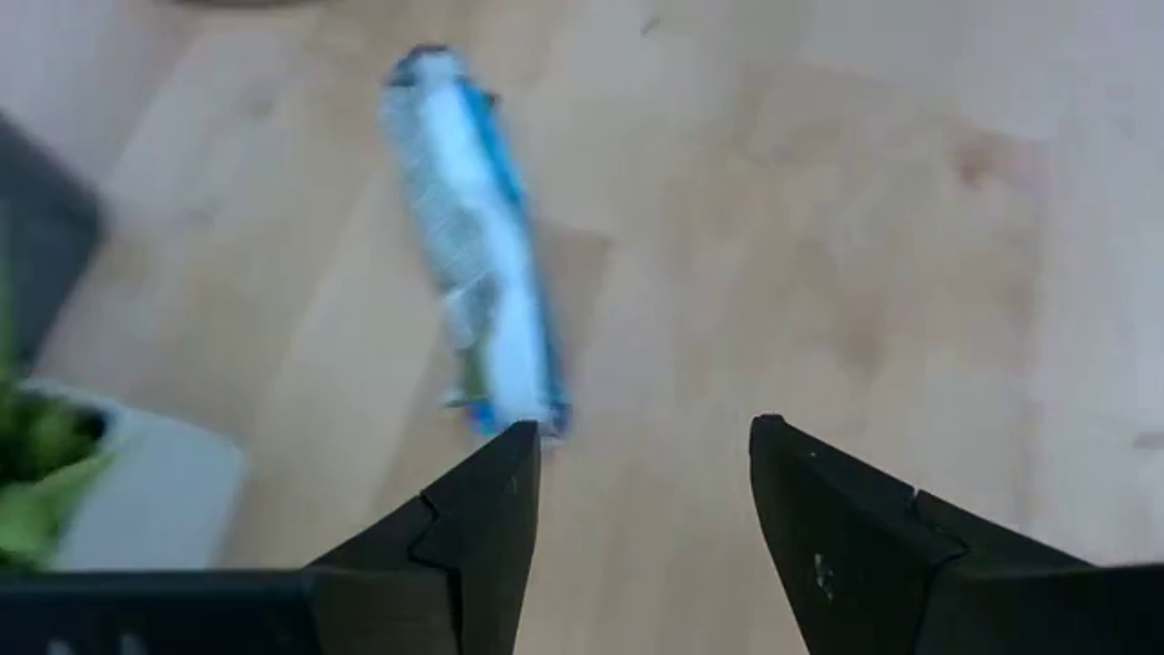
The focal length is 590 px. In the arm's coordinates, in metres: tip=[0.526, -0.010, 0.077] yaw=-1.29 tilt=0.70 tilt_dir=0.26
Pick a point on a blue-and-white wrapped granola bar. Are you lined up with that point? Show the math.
Blue-and-white wrapped granola bar: pixel (477, 288)
Going straight down, the gripper lands at: (617, 480)
Error right in the picture ≈ -0.042 m
Error up in the picture ≈ 0.054 m
Picture right, in the arm's axes = (cos(yaw), sin(yaw)) = (cos(-1.29), sin(-1.29)) = (0.277, -0.961)
Picture up, in the arm's axes = (-sin(yaw), cos(yaw)) = (0.961, 0.277)
Move = error right × picture right + error up × picture up = -0.042 × (0.277, -0.961) + 0.054 × (0.961, 0.277) = (0.040, 0.055) m
Target = tip + move = (0.526, -0.010) + (0.040, 0.055) = (0.566, 0.045) m
Length of the move = √(0.040² + 0.055²) = 0.068 m
Lined up (within 0.02 m)? 0.068 ≥ 0.02, so no
